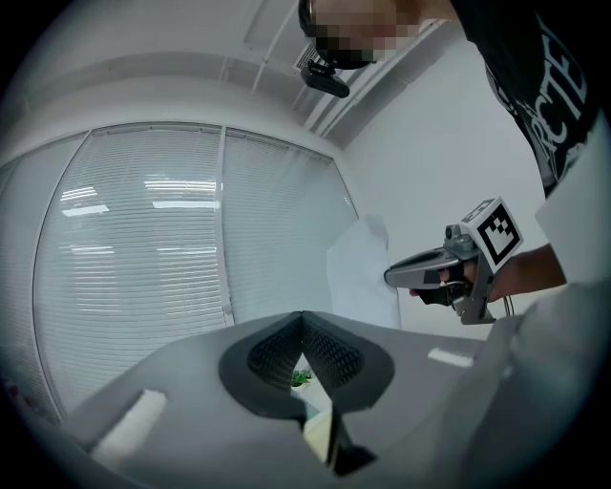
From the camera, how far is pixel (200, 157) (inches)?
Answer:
It's 25.6 inches away.
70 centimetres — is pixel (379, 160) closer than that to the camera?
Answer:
no
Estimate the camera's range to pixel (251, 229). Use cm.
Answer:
Maybe 69.8 centimetres.
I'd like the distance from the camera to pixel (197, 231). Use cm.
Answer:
Somewhere near 54.7 centimetres.
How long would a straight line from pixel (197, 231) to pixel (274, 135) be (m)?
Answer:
Roughly 0.983 metres in a straight line.
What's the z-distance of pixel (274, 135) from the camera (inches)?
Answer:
Its depth is about 39.5 inches.
